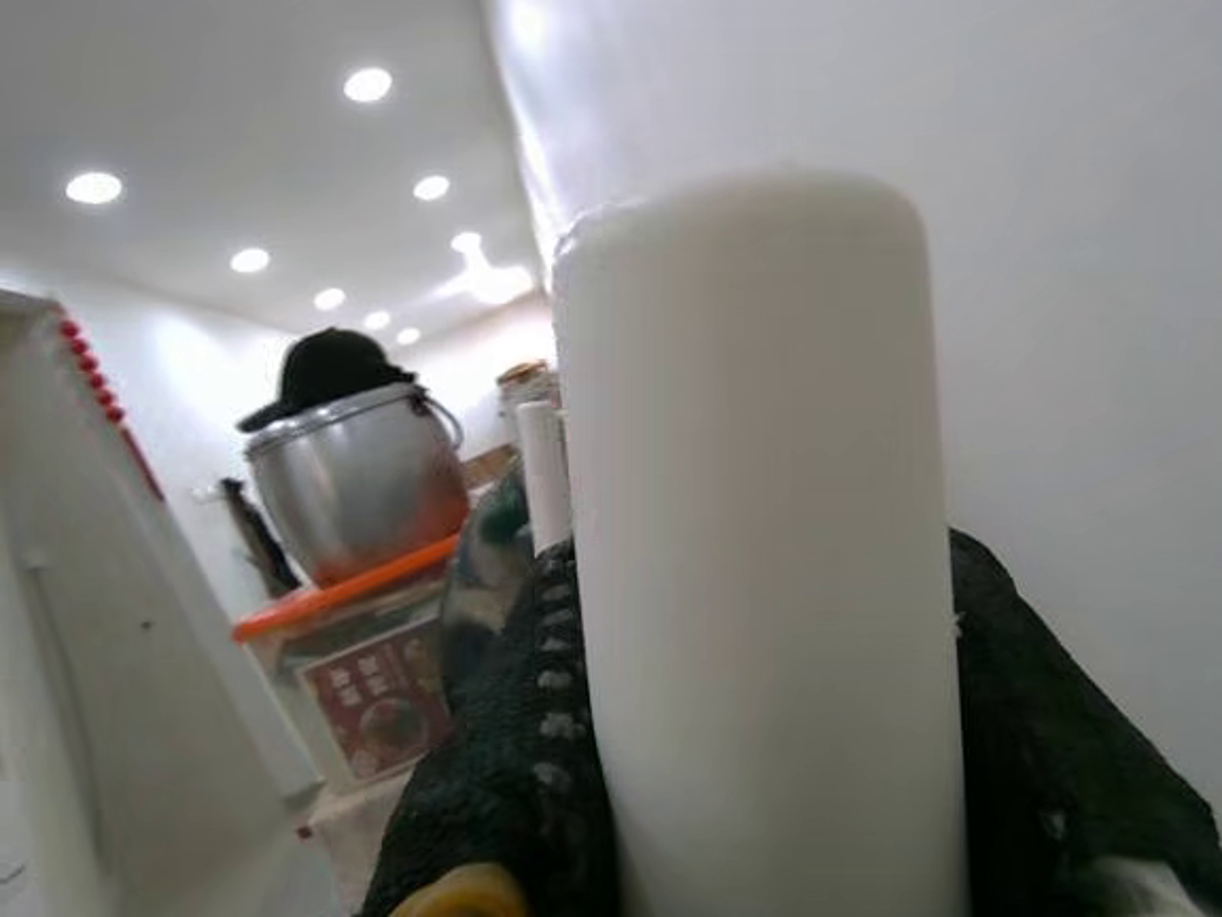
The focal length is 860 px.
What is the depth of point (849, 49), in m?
0.508
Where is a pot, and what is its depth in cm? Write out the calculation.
Position in the image: (357, 476)
Edge pixels: (270, 516), (455, 442)
Apparent size = sqrt((455 - 270)^2 + (516 - 442)^2) = 199 px
Actual size ≈ 27.1 cm
Distance from the camera = focal length * actual size / apparent size = 860 * 27.1 / 199 = 117.1 cm
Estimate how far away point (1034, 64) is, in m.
0.357
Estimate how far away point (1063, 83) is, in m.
0.342
